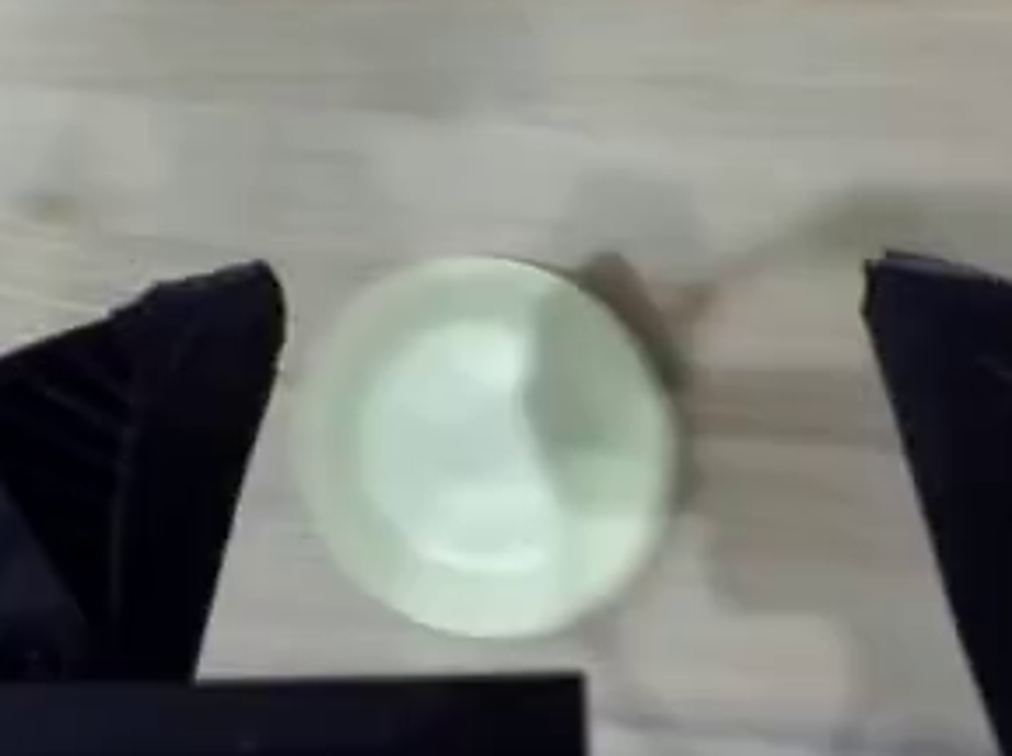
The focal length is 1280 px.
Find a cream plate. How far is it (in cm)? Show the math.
Position in the image: (477, 446)
Edge pixels: (292, 446), (681, 446)
Apparent size = 681 − 292 = 389 px
Actual size ≈ 12.3 cm
Depth = focal length × actual size ÷ apparent size = 1280 × 12.3 ÷ 389 = 40.5 cm
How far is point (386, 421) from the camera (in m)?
0.401
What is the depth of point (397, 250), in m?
0.411
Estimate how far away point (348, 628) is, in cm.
40.3
